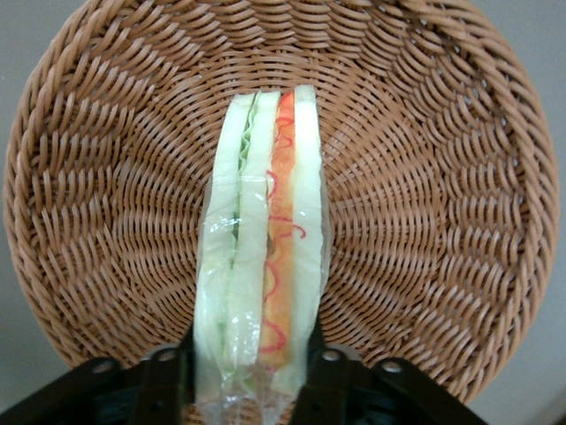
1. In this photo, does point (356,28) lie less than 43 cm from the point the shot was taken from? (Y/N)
Y
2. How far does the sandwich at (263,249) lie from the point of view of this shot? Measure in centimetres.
13.4
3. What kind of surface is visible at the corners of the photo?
A plain grey surface is visible at the corners.
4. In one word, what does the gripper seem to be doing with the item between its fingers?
Grasping
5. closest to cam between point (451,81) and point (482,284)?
point (451,81)
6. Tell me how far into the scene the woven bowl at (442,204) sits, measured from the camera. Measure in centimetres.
21.5
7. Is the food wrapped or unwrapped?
It is wrapped in clear plastic.
